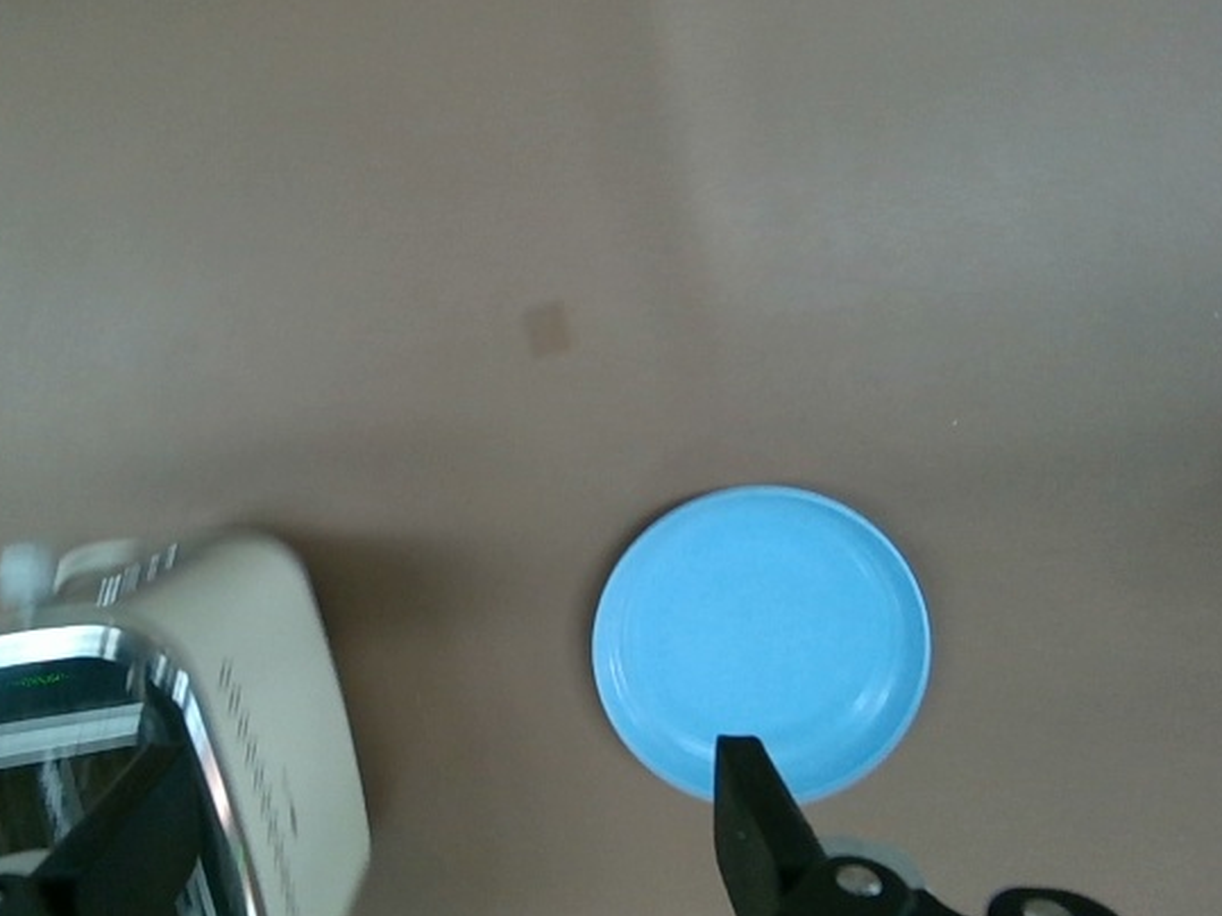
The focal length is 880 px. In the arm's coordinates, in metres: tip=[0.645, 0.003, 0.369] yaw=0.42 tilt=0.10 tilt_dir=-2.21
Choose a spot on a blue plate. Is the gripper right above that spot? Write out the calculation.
Blue plate: pixel (765, 615)
Where the gripper would land: (555, 444)
Gap right in the image: about 0.127 m
Gap up in the image: about -0.105 m
Image right, in the arm's axes = (cos(yaw), sin(yaw)) = (cos(0.42), sin(0.42)) = (0.913, 0.408)
Image up, in the arm's axes = (-sin(yaw), cos(yaw)) = (-0.408, 0.913)
Move = gap right * image right + gap up * image up = 0.127 * (0.913, 0.408) + (-0.105) * (-0.408, 0.913) = (0.159, -0.044) m
Goal = tip + move = (0.645, 0.003) + (0.159, -0.044) = (0.804, -0.041) m
Length of the move = sqrt(0.159^2 + (-0.044)^2) = 0.165 m
Lined up (within 0.02 m)? 0.165 >= 0.02, so no
